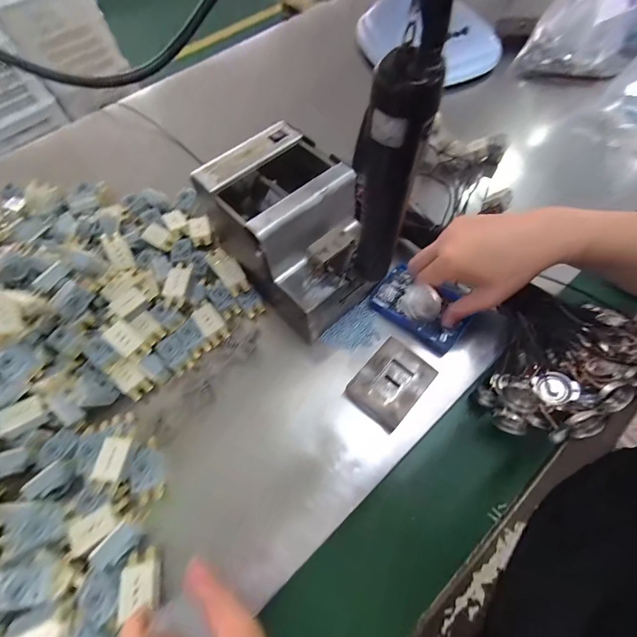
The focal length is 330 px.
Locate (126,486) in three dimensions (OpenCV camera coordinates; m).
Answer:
(-0.189, 0.166, 0.325)

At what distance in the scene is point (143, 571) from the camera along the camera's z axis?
0.287 metres

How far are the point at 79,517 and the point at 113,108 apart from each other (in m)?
0.663

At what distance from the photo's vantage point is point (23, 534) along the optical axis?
0.298 meters

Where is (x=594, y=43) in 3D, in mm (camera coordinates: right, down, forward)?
(496, -493, 592)

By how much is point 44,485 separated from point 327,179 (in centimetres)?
40.7

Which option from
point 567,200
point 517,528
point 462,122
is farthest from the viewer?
point 567,200

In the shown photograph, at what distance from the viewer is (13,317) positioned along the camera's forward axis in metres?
0.338

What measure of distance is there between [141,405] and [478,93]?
835 millimetres

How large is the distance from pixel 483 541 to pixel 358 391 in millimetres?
184

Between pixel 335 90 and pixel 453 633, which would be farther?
pixel 335 90

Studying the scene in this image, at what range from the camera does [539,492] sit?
0.335 m

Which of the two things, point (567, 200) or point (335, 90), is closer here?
point (335, 90)

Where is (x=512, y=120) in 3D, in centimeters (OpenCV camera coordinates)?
(46.9, -47.9, 79.8)

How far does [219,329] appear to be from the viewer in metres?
0.398

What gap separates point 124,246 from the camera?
442 mm

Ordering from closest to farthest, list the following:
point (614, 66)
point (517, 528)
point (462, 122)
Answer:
point (517, 528) → point (614, 66) → point (462, 122)

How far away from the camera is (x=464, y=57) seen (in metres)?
0.639

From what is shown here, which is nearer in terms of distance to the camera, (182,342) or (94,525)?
(94,525)

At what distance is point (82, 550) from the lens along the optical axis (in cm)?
29.6

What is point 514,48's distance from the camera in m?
0.718

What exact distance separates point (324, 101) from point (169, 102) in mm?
299

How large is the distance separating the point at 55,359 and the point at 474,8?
80.7 centimetres
